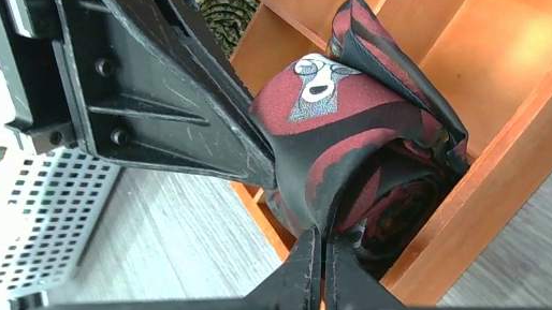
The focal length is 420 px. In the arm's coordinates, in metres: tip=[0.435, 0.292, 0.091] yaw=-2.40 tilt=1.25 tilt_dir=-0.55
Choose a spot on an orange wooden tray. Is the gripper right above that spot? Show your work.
Orange wooden tray: at (529, 28)
Where the gripper would land: (420, 260)
Gap right in the image ≈ 0.064 m
Gap up in the image ≈ 0.098 m
Image right, in the arm's axes = (cos(yaw), sin(yaw)) = (cos(-2.40), sin(-2.40)) = (-0.737, -0.675)
Image up, in the arm's axes = (-sin(yaw), cos(yaw)) = (0.675, -0.737)
Move = gap right * image right + gap up * image up = 0.064 * (-0.737, -0.675) + 0.098 * (0.675, -0.737) = (0.019, -0.115) m
New position = tip + move = (0.435, 0.292) + (0.019, -0.115) = (0.454, 0.177) m
Distance to move = sqrt(0.019^2 + (-0.115)^2) = 0.117 m
Lined up (within 0.02 m)? 0.117 >= 0.02, so no
